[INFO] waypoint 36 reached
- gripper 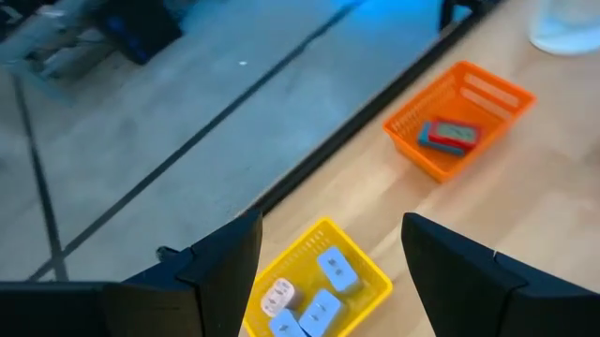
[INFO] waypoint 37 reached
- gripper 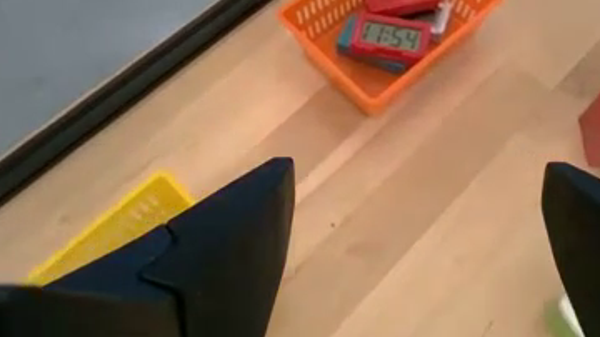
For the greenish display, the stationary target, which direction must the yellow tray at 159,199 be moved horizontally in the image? Right
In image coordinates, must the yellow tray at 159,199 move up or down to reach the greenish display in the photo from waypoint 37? Up
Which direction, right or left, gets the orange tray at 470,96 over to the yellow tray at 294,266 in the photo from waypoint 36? Left
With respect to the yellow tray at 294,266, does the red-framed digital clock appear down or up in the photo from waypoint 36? Up
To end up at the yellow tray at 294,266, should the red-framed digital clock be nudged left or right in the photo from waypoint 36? Left
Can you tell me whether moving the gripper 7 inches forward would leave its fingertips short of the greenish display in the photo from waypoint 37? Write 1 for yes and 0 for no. 1
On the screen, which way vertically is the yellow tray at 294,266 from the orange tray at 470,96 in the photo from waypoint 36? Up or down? Down
